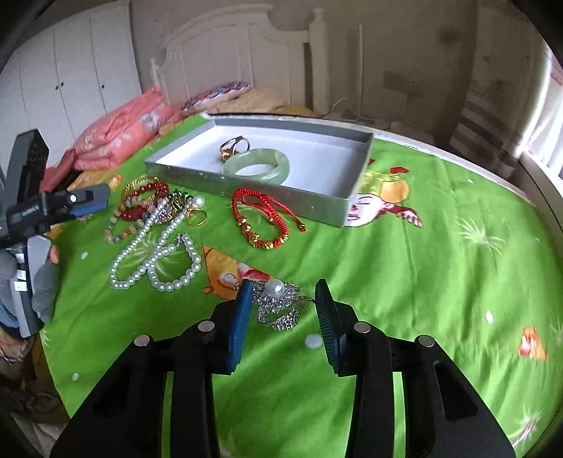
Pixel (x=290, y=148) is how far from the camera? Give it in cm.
The depth is 29.6 centimeters.
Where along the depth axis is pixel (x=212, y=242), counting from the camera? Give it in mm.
About 183 millimeters.
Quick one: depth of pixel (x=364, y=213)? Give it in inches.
I'd say 7.6 inches.
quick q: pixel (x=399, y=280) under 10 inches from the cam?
yes
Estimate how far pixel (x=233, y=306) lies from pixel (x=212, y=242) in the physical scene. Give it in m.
~0.110 meters
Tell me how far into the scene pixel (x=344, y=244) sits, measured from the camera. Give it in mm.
Roughly 171 millimeters from the viewpoint.
